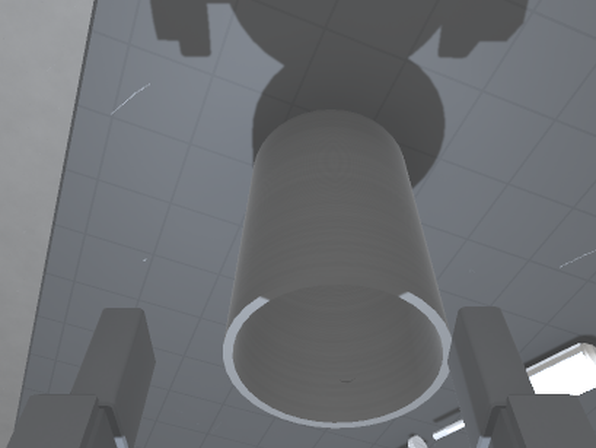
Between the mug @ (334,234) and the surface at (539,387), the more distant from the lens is the surface at (539,387).
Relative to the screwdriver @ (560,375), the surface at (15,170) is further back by 0.74 m.
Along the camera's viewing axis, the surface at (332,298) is 0.24 m out.
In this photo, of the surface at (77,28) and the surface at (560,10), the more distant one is the surface at (77,28).
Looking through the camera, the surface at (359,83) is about 0.22 m away.
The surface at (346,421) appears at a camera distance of 0.19 m.
